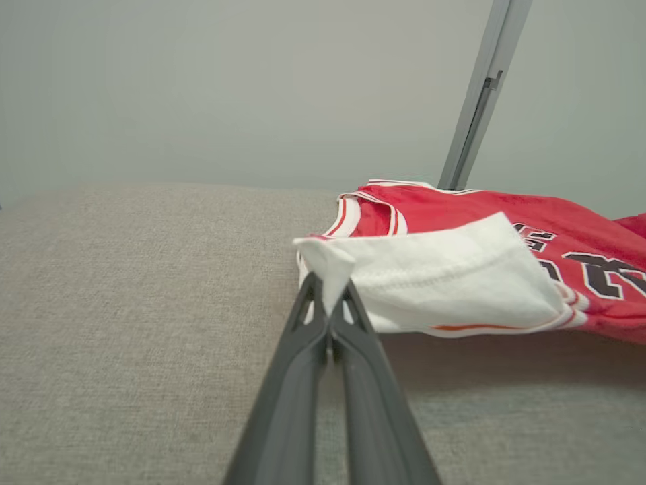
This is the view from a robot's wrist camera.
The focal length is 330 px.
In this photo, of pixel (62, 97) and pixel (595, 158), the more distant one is pixel (595, 158).
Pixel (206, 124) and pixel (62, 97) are 260 millimetres apart.
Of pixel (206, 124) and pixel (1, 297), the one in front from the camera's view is pixel (1, 297).
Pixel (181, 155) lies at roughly 678 millimetres from the camera.
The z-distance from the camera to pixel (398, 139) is 671 millimetres.
